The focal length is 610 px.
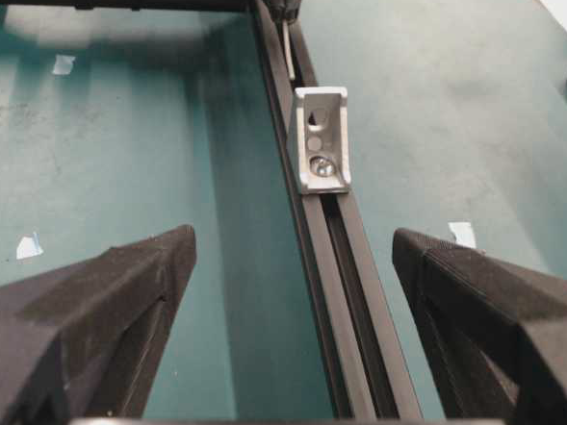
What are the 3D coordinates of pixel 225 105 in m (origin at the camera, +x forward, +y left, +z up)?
(0.312, 0.029, 0.053)

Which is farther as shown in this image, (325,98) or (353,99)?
(353,99)

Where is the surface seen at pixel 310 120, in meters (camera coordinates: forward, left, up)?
(0.233, -0.010, 0.034)

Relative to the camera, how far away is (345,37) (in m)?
0.369

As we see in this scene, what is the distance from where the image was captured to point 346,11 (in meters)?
0.392

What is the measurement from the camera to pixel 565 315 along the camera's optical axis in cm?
9.8

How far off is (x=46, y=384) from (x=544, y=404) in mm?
73

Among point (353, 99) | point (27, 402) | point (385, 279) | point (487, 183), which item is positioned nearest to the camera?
point (27, 402)

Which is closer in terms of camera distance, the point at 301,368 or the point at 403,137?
the point at 301,368

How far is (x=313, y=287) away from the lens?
8.14 inches

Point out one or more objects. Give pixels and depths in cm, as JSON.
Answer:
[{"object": "fitting", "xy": [321, 141], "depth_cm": 23.3}]

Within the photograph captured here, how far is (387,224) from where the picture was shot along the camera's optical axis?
266 mm

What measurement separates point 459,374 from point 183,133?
196 millimetres

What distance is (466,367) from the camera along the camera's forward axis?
13.3cm

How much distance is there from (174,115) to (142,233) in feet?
0.253

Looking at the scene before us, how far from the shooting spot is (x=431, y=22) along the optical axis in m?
0.395

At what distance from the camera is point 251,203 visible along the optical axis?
0.266m

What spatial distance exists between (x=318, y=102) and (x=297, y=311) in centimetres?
7.6
